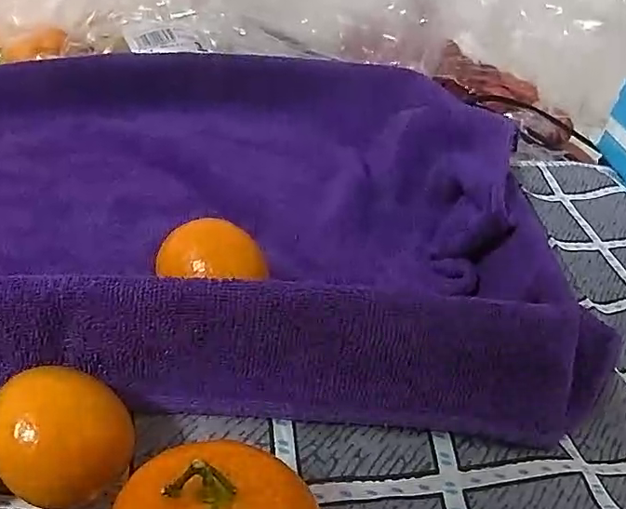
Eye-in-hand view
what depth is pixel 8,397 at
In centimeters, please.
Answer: 11.1 centimetres, roughly.
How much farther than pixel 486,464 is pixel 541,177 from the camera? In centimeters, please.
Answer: by 15.3 centimetres
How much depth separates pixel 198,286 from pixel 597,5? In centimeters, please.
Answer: Pixel 597,5 is farther by 23.9 centimetres.
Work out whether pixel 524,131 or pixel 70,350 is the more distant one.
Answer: Pixel 524,131, I'd say.
